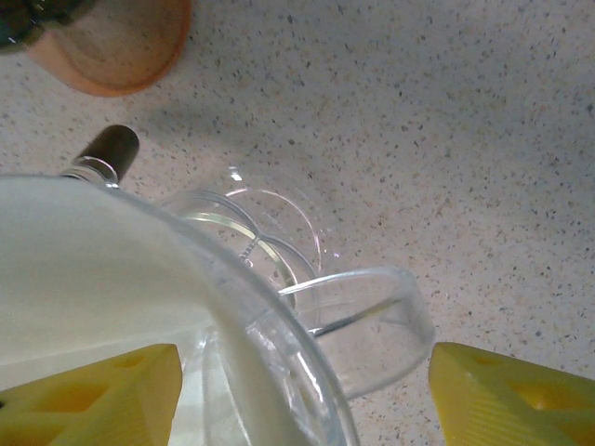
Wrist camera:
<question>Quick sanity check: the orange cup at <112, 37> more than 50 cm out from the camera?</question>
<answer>No.</answer>
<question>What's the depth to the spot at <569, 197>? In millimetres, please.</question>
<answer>Its depth is about 225 mm.</answer>
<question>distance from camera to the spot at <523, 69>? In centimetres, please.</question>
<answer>21.7 cm, roughly.</answer>
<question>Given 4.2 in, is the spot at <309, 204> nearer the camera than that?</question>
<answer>No.</answer>
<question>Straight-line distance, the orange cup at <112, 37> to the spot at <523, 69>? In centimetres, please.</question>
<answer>Roughly 25.7 cm.</answer>
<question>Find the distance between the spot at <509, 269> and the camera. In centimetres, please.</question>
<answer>It's roughly 23.3 cm from the lens.</answer>
